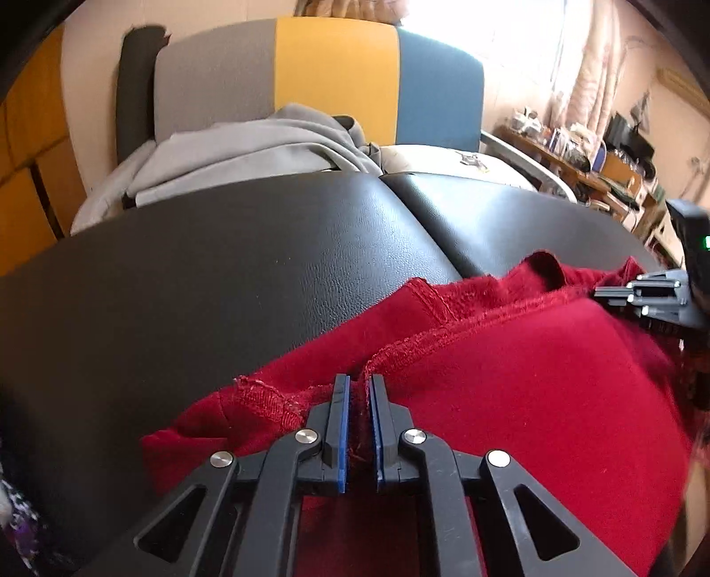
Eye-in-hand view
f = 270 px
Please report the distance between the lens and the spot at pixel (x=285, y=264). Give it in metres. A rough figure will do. 0.21
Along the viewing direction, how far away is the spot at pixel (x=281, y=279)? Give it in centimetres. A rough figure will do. 20
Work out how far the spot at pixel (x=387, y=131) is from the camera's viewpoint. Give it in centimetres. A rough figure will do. 74
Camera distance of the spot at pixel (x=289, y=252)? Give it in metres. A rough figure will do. 0.21
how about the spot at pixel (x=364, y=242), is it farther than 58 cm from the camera no
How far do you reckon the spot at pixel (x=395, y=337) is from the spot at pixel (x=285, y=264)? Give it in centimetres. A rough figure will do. 10
